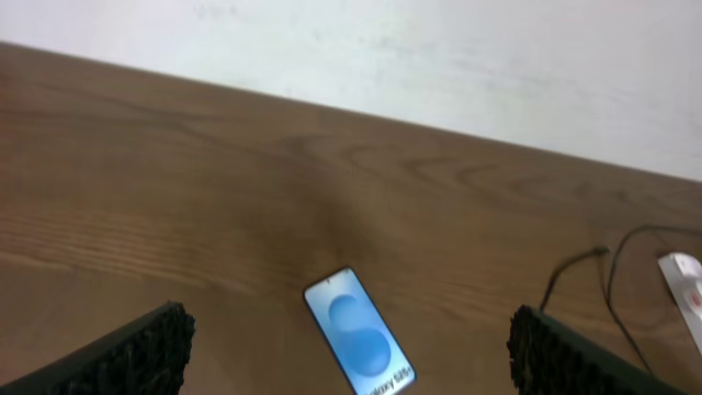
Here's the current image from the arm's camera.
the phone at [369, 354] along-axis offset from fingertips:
23 centimeters.
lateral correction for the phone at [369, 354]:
Right.
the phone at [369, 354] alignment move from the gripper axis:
Right by 2 centimeters / down by 28 centimeters.
